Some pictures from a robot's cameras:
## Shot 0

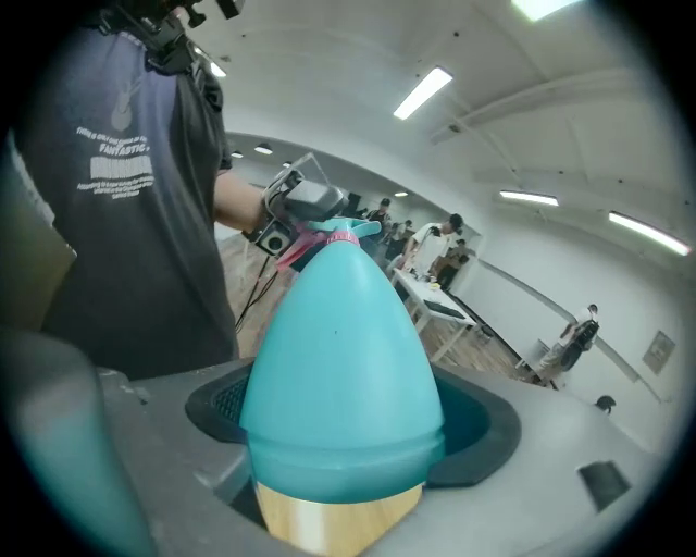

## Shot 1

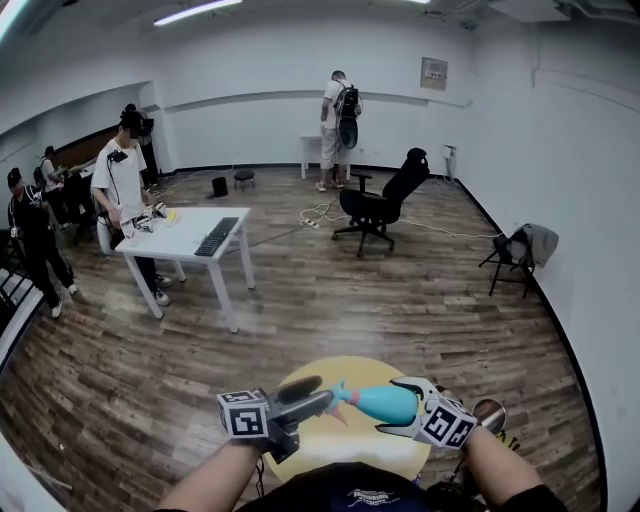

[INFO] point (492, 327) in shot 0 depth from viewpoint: 11.7 feet.
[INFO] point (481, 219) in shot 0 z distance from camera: 13.3 feet.
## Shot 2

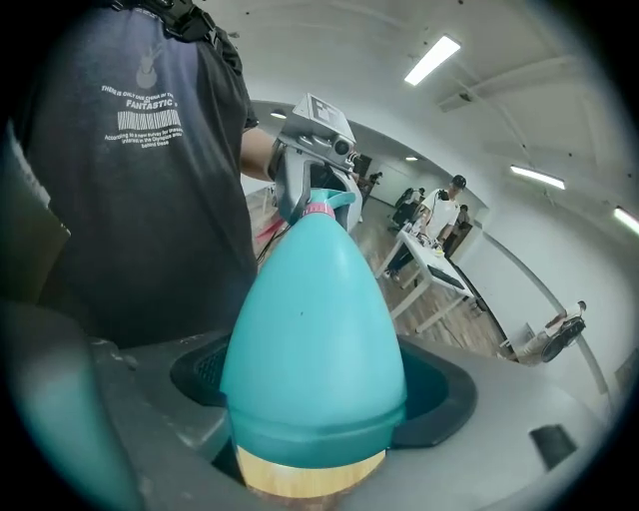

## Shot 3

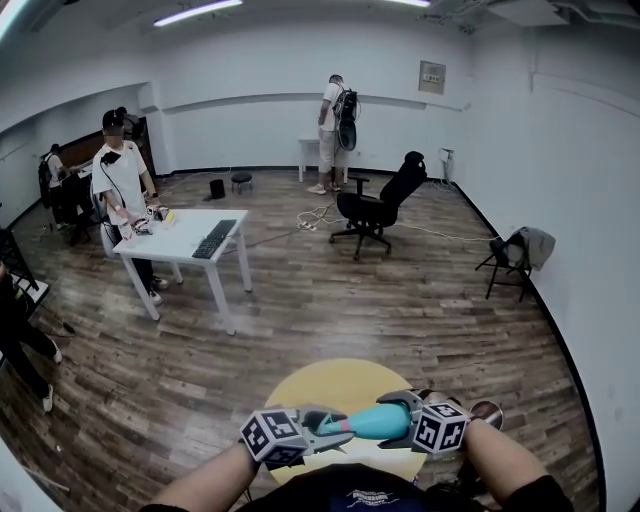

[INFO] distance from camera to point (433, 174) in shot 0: 11.5 feet.
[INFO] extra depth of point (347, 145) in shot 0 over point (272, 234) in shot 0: 9.7 feet.
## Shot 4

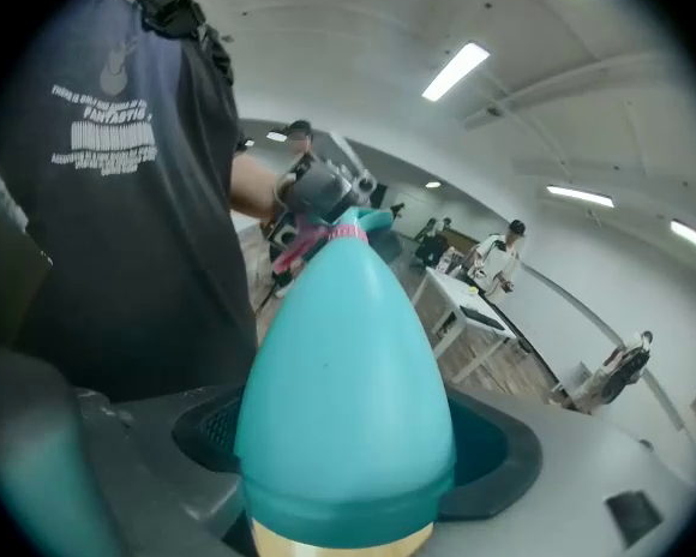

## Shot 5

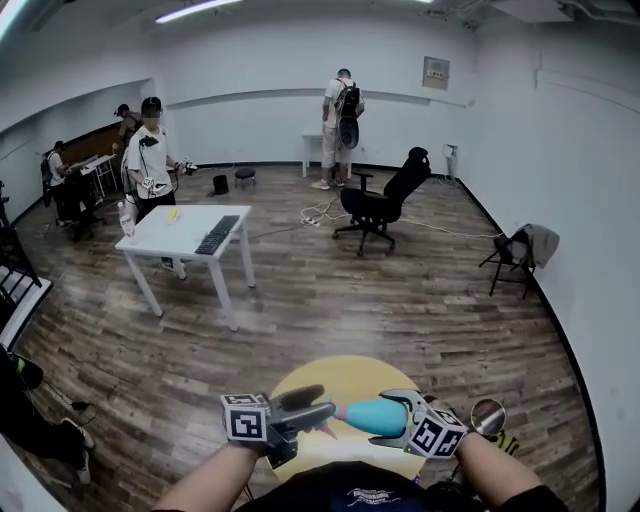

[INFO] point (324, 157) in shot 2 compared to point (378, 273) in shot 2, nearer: Point (324, 157) in shot 2.
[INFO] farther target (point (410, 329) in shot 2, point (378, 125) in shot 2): Point (378, 125) in shot 2.
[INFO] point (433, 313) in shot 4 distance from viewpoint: 9.7 feet.
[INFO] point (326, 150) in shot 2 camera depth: 0.6 feet.
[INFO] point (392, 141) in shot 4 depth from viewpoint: 10.5 feet.
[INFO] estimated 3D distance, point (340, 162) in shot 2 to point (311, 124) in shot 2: 0.2 feet.
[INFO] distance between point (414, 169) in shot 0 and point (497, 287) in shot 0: 12.9 feet.
